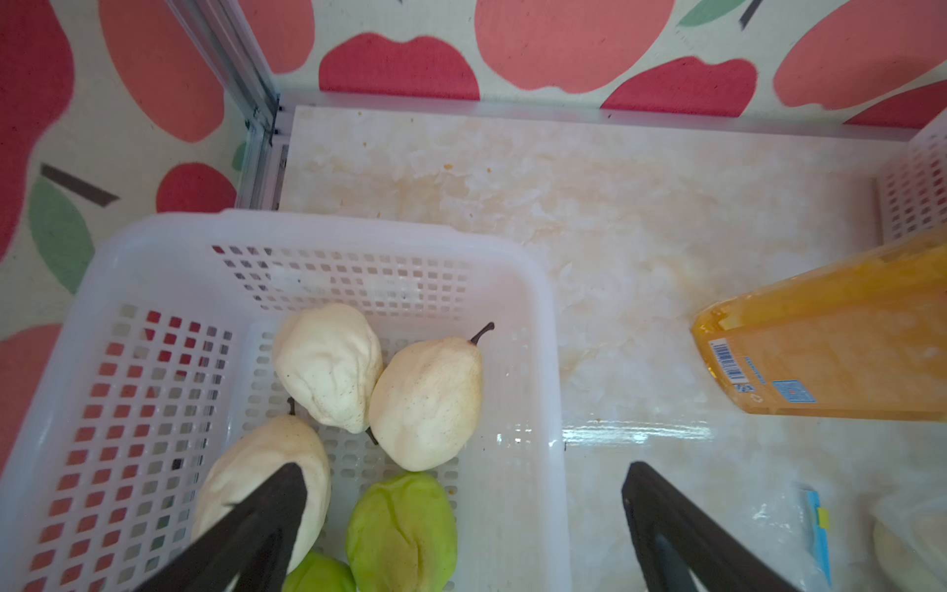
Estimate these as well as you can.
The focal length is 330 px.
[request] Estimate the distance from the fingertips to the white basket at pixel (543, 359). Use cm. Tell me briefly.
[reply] 10.7cm, roughly.
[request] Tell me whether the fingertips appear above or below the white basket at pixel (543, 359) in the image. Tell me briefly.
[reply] The fingertips appear below the white basket at pixel (543, 359) in the image.
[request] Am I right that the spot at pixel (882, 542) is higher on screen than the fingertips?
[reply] No.
